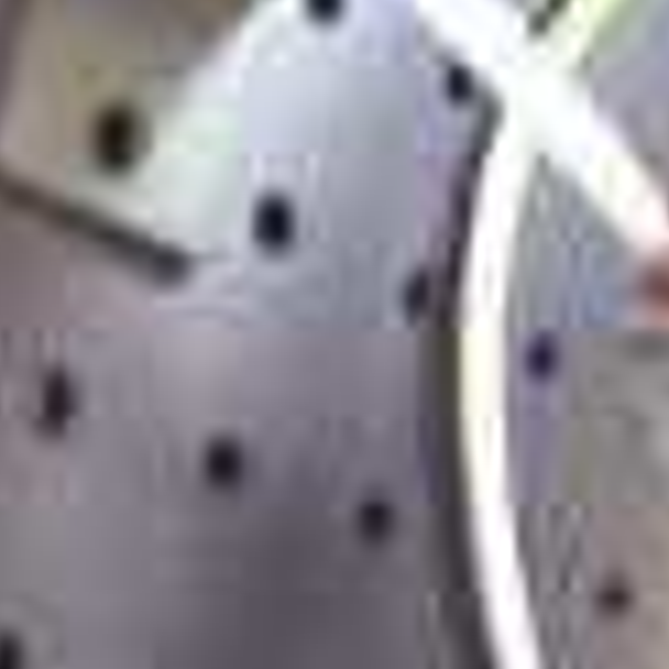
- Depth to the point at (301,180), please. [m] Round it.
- Somewhere near 0.15 m.
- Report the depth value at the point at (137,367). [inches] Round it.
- 5 in.
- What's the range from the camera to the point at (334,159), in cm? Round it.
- Close to 15 cm.
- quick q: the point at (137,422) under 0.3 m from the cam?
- Yep.
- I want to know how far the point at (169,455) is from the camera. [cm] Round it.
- It's roughly 14 cm from the lens.
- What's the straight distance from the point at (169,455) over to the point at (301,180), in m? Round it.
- Close to 0.03 m.
